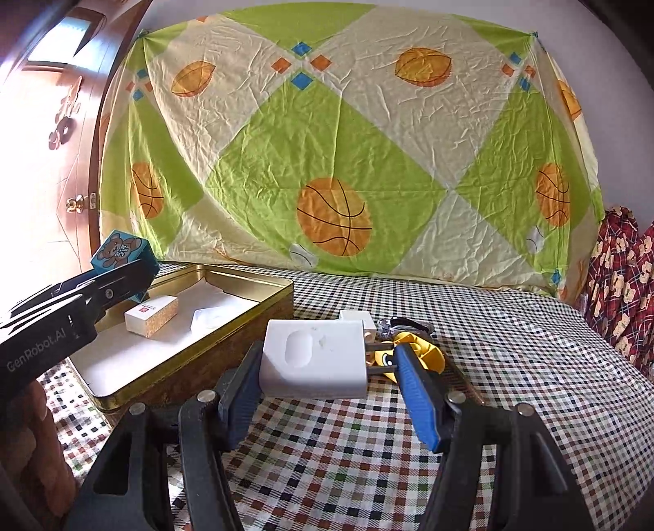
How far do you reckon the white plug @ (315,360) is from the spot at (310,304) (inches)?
About 11.7 in.
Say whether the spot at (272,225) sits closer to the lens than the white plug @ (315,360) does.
no
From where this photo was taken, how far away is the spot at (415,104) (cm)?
The spot at (415,104) sits about 40.4 cm away.
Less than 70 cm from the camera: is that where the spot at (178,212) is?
yes
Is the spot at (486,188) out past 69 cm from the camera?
no
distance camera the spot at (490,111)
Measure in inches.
Approximately 14.9 in.
